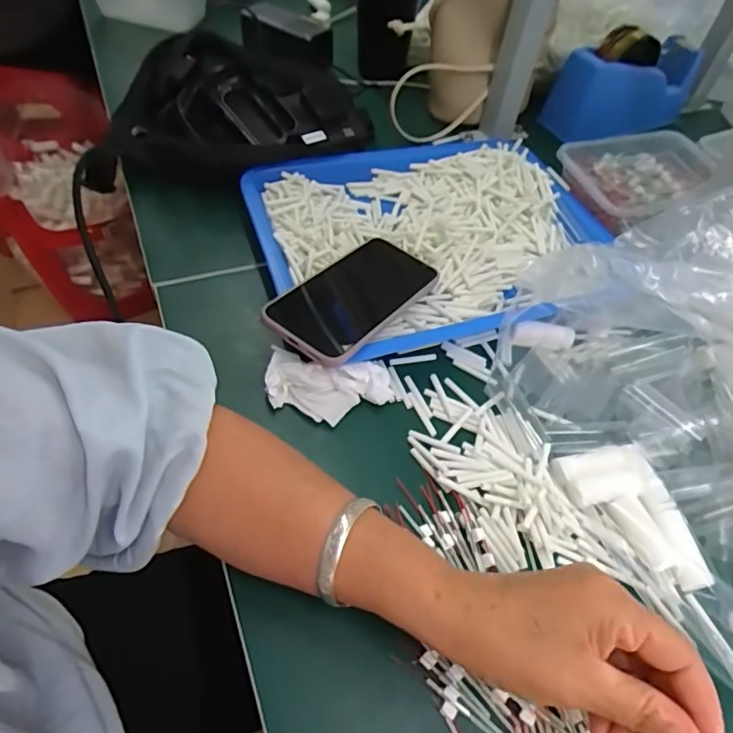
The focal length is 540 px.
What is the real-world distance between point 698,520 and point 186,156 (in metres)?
0.498

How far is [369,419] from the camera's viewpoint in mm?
403

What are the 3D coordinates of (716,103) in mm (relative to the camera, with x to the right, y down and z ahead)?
(485, -365, 742)

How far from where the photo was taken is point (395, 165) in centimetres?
54.5

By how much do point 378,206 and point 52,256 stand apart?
2.837 ft

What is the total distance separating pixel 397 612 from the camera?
0.264m

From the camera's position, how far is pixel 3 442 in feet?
0.766

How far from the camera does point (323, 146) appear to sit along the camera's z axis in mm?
526

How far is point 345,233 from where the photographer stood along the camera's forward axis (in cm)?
47.7

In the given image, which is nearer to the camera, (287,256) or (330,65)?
(287,256)

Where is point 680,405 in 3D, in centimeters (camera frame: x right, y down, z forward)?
(23.8, 3.0, 40.6)

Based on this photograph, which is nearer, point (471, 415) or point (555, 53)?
point (471, 415)

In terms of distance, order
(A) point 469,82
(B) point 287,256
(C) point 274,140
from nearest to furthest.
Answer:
(B) point 287,256 → (C) point 274,140 → (A) point 469,82

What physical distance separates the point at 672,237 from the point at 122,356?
386 millimetres

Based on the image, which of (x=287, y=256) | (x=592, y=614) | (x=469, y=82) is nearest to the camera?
(x=592, y=614)

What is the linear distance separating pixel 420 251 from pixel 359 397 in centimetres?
15.9

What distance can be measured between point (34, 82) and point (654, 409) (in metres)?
1.249

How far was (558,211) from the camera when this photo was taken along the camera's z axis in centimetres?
53.9

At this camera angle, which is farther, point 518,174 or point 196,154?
point 518,174

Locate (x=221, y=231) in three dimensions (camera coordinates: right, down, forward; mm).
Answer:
(-134, -124, 494)

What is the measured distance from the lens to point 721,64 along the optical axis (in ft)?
2.291

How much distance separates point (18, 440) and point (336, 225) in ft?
1.048

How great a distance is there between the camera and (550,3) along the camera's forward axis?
537 millimetres
